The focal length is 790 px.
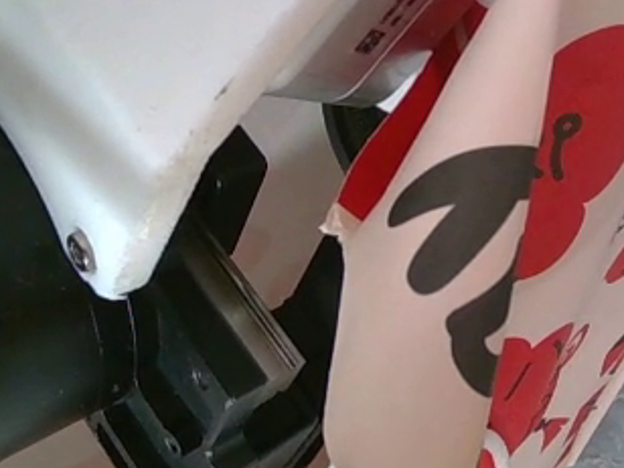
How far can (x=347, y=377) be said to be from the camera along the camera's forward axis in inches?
2.82

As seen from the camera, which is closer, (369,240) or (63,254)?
(369,240)

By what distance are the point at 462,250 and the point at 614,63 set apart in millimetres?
45

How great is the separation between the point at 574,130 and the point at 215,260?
5.2 centimetres

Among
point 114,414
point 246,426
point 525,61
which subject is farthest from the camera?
point 114,414

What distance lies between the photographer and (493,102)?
0.221ft

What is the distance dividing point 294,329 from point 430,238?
0.219ft

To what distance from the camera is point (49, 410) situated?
0.12m

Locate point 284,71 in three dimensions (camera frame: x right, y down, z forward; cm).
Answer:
(-0.2, -1.6, 8.1)

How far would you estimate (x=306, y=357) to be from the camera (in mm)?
129

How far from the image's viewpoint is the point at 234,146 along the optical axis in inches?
4.61

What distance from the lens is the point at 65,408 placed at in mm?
120

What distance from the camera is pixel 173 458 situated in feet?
0.43

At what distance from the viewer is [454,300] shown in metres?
0.07

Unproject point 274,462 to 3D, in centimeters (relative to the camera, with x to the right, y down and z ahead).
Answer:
(-0.6, 3.6, 12.8)

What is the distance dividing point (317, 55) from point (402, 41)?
13 millimetres

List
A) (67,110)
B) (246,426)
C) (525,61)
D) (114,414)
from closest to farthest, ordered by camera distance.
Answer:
1. (525,61)
2. (67,110)
3. (246,426)
4. (114,414)

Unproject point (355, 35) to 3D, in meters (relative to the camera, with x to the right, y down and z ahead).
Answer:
(0.005, -0.021, 0.083)

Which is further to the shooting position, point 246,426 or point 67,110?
point 246,426

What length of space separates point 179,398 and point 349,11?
6.7 cm

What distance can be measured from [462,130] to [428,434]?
27 millimetres

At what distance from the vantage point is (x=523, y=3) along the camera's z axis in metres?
0.07
